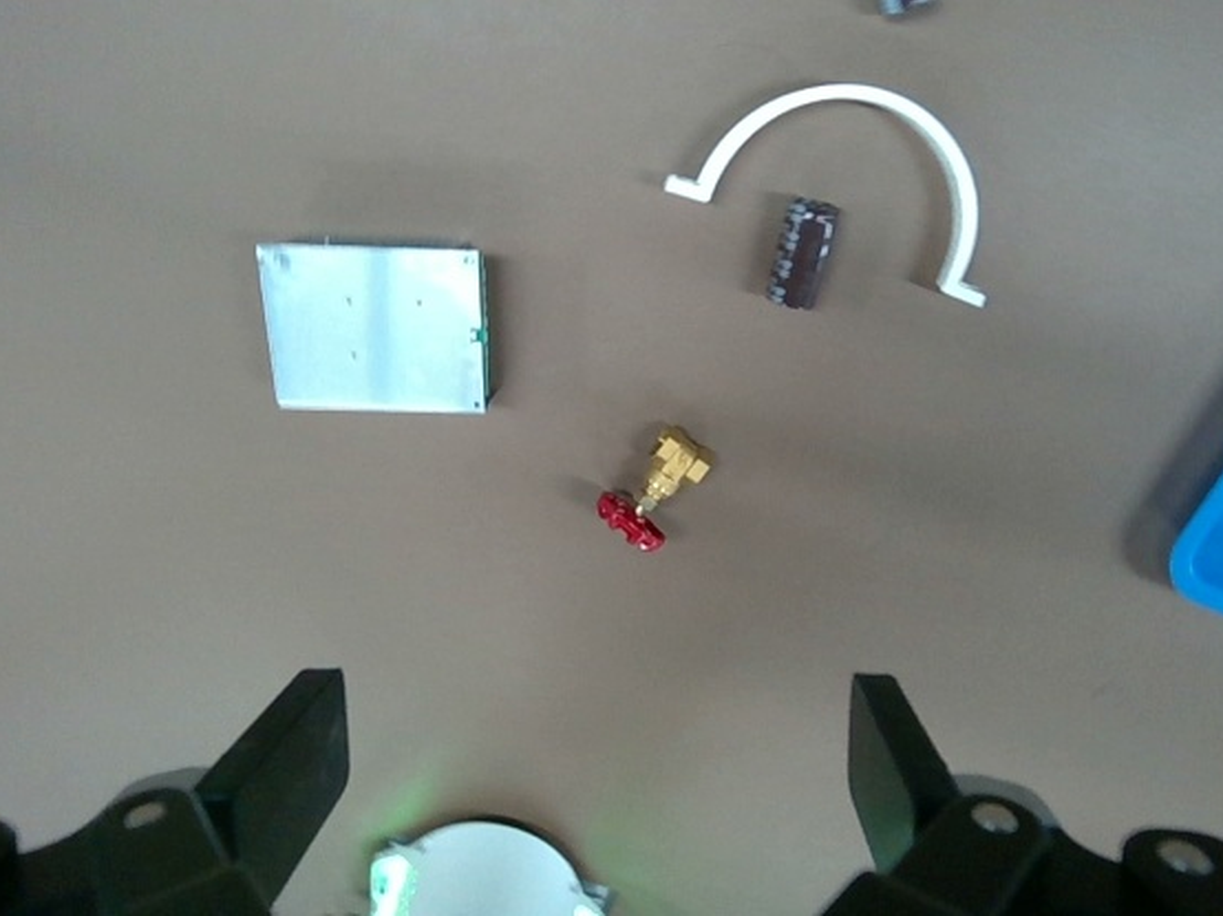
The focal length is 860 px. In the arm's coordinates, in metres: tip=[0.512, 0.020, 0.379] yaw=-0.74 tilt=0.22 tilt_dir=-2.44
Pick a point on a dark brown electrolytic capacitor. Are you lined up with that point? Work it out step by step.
Dark brown electrolytic capacitor: pixel (809, 230)
Where the gripper would land: (650, 308)
Offset right in the image ≈ 0.093 m
Offset up in the image ≈ 0.050 m
Image right, in the arm's axes = (cos(yaw), sin(yaw)) = (cos(-0.74), sin(-0.74)) = (0.738, -0.674)
Image up, in the arm's axes = (-sin(yaw), cos(yaw)) = (0.674, 0.738)
Move = offset right × image right + offset up × image up = 0.093 × (0.738, -0.674) + 0.050 × (0.674, 0.738) = (0.102, -0.026) m
Goal = tip + move = (0.512, 0.020) + (0.102, -0.026) = (0.614, -0.006) m
Length of the move = √(0.102² + (-0.026)²) = 0.105 m
Lined up (within 0.02 m)? 0.105 ≥ 0.02, so no
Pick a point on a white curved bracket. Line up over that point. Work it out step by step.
White curved bracket: pixel (941, 142)
Where the gripper would land: (650, 308)
Offset right in the image ≈ 0.164 m
Offset up in the image ≈ 0.097 m
Image right, in the arm's axes = (cos(yaw), sin(yaw)) = (cos(-0.74), sin(-0.74)) = (0.738, -0.674)
Image up, in the arm's axes = (-sin(yaw), cos(yaw)) = (0.674, 0.738)
Move = offset right × image right + offset up × image up = 0.164 × (0.738, -0.674) + 0.097 × (0.674, 0.738) = (0.186, -0.039) m
Goal = tip + move = (0.512, 0.020) + (0.186, -0.039) = (0.698, -0.019) m
Length of the move = √(0.186² + (-0.039)²) = 0.190 m
Lined up already (within 0.02 m)? 0.190 ≥ 0.02, so no
